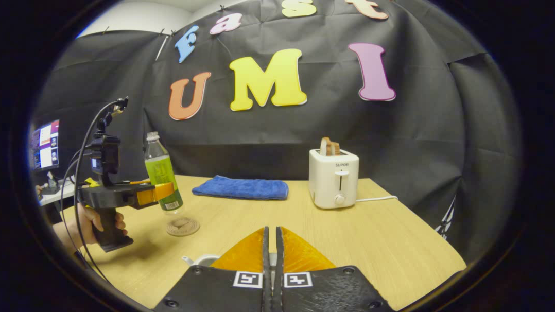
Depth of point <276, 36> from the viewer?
0.60 metres.
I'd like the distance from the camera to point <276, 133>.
0.66 metres.
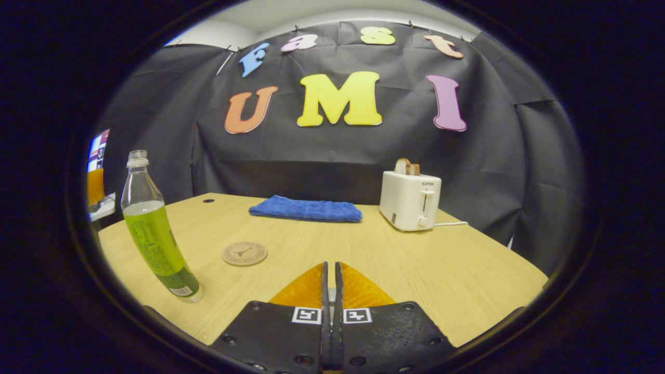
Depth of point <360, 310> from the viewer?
0.07 metres.
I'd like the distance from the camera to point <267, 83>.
0.64 metres.
